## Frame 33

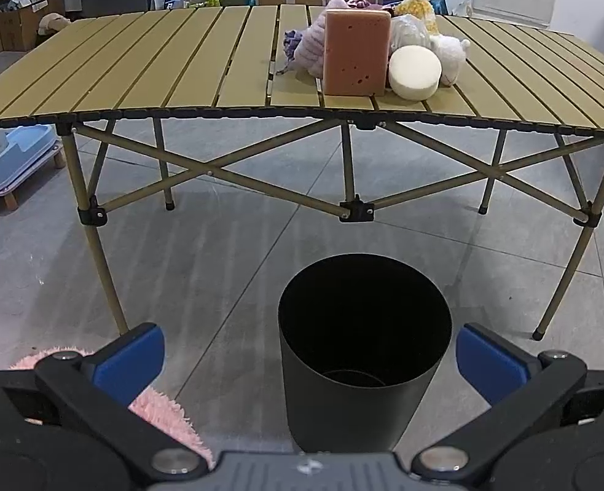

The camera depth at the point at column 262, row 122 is 151 centimeters.
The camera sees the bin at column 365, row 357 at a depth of 76 centimeters.
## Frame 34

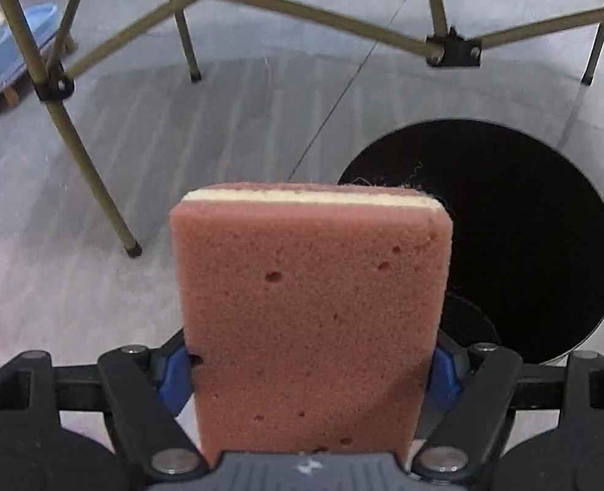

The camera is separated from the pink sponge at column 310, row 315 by 11 centimeters.
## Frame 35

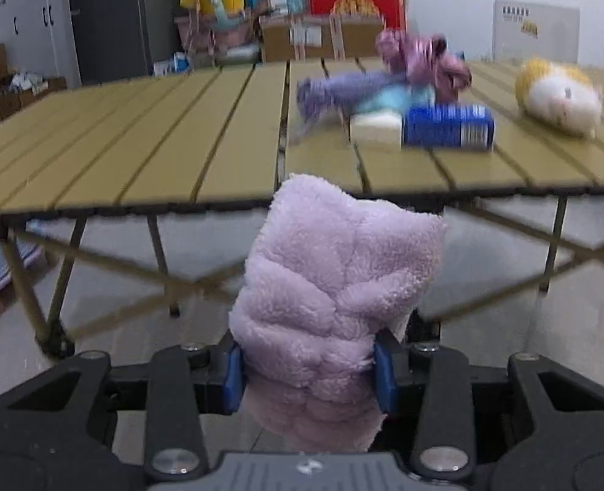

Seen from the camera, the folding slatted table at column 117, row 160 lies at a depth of 39 centimeters.
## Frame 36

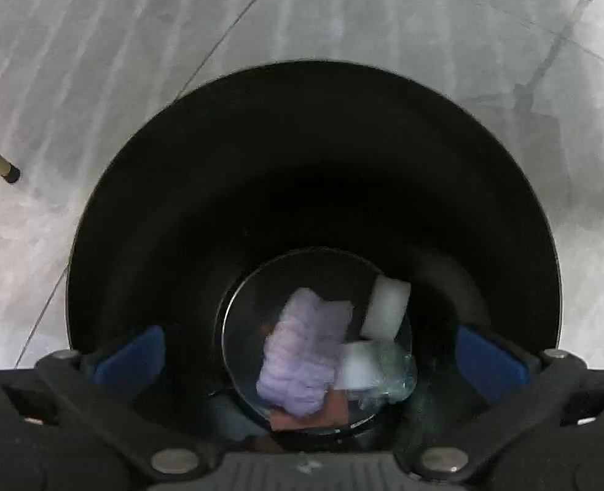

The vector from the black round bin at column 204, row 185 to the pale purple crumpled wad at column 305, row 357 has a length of 17 centimeters.
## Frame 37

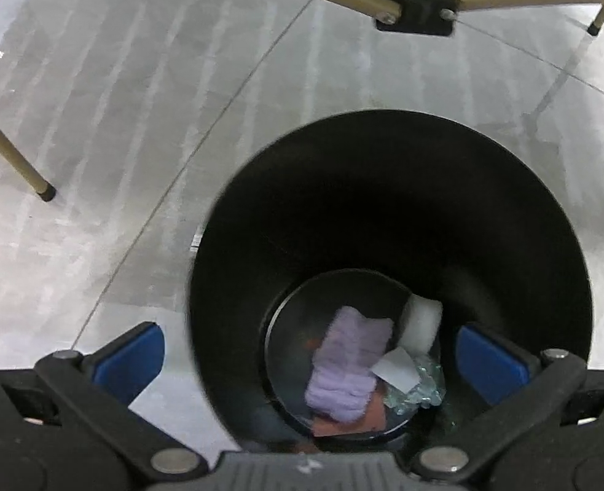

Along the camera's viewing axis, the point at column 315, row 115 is 58 centimeters out.
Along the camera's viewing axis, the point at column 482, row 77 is 60 centimeters out.
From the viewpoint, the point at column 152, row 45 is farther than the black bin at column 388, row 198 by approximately 29 centimeters.
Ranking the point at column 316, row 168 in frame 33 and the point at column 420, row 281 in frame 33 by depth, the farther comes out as the point at column 316, row 168 in frame 33.
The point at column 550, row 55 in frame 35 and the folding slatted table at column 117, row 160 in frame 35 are 216 centimeters apart.
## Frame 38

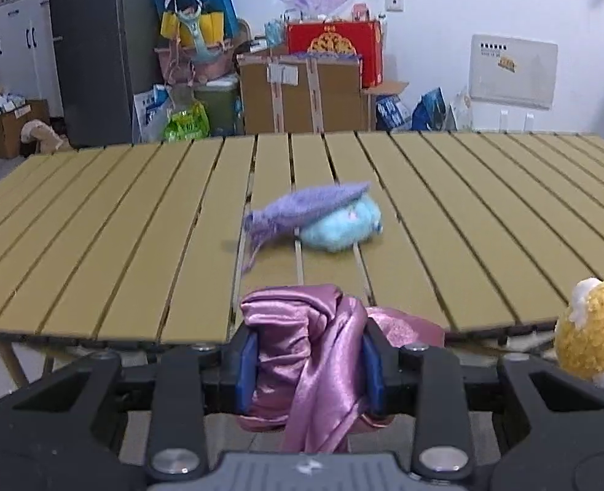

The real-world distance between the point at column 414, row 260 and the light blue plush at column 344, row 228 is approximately 8 centimeters.
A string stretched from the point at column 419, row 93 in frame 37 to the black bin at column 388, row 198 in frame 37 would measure 32 centimeters.
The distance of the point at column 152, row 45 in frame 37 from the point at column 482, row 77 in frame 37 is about 50 centimeters.
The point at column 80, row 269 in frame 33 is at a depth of 98 centimeters.
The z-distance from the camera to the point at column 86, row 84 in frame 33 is 55 centimeters.
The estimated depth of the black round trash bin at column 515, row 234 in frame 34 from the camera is 41 centimeters.
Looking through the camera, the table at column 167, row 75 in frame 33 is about 56 centimeters away.
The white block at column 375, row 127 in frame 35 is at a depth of 37 centimeters.
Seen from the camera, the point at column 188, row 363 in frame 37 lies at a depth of 48 centimeters.
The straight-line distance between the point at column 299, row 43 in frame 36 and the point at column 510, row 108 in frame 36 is 28 centimeters.
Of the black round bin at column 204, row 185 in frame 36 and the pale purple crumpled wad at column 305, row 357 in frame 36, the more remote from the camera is the pale purple crumpled wad.
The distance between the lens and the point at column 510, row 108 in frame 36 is 52 centimeters.
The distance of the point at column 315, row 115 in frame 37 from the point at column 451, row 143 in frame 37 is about 34 centimeters.
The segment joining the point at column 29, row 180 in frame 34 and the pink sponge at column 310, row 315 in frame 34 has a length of 86 centimeters.
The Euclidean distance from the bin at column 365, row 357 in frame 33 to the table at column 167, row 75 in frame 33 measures 54 centimeters.
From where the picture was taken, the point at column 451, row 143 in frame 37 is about 26 centimeters away.
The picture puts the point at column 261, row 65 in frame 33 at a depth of 58 centimeters.
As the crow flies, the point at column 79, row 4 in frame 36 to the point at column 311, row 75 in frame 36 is 61 centimeters.
